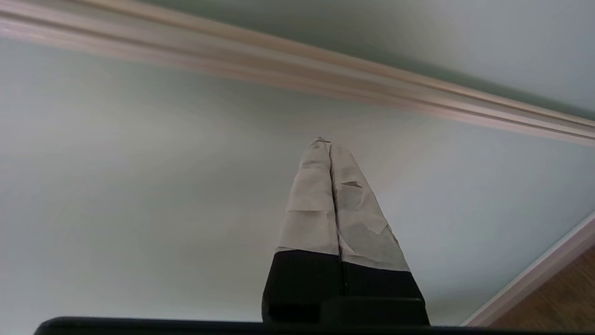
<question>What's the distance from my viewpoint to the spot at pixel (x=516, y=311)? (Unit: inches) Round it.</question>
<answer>about 22 inches</answer>
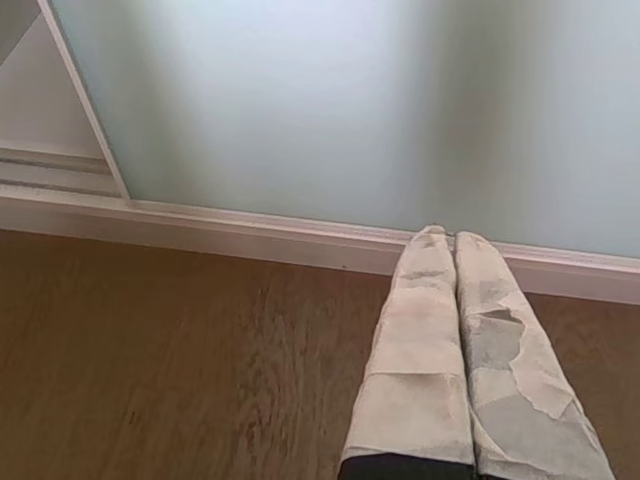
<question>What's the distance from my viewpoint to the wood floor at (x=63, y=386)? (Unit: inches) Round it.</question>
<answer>about 32 inches</answer>
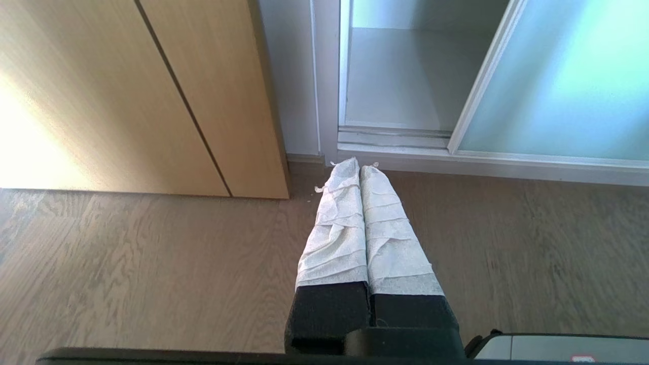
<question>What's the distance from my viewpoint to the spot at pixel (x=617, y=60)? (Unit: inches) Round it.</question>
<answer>about 24 inches</answer>
